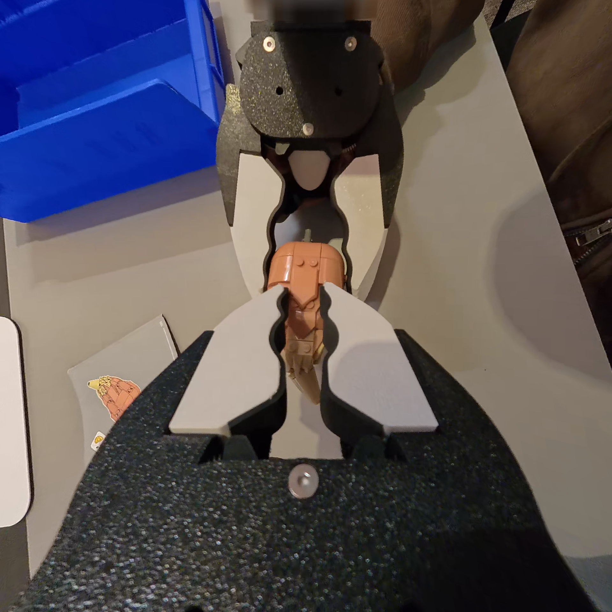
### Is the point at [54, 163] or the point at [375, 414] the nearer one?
the point at [375, 414]

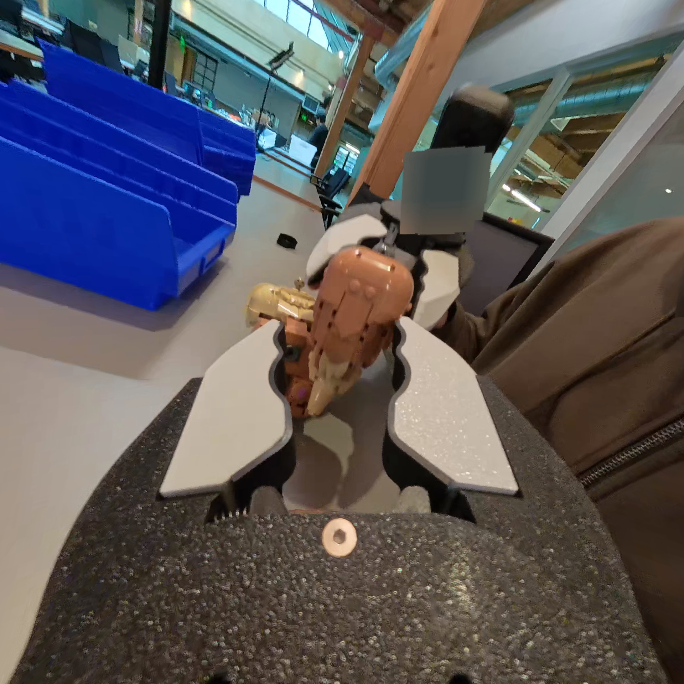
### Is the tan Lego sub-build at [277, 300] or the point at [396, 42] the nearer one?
the tan Lego sub-build at [277, 300]

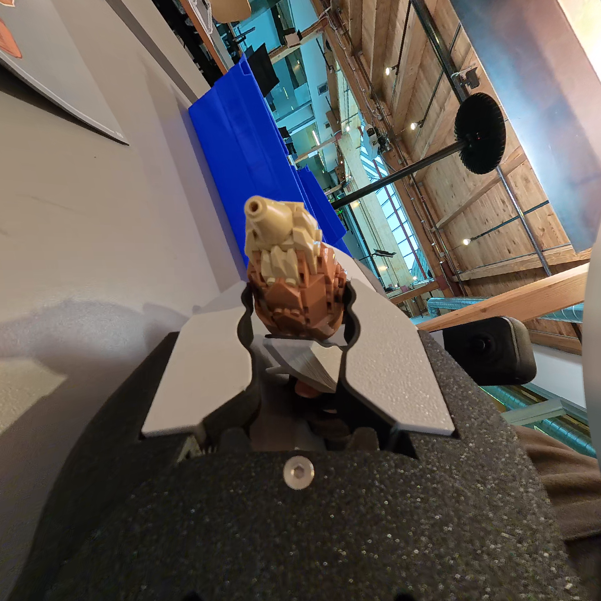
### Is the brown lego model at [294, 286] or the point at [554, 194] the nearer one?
the brown lego model at [294, 286]

